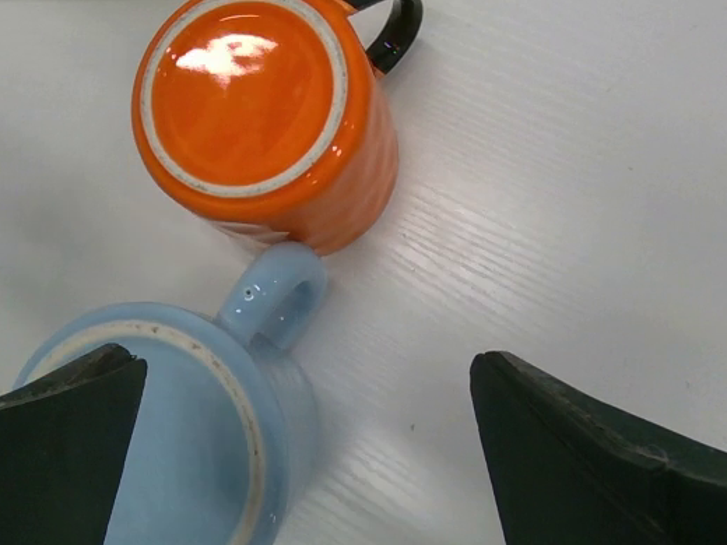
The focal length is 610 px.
- What's the sideways direction that gets the gripper clear of the orange mug?
A) right B) left
- A
- With respect to the orange mug, does the blue handle appear down or up in the frame?
A) down B) up
- A
- Hey, are your fingertips off to the right of the blue handle?
A) Yes B) No
- A
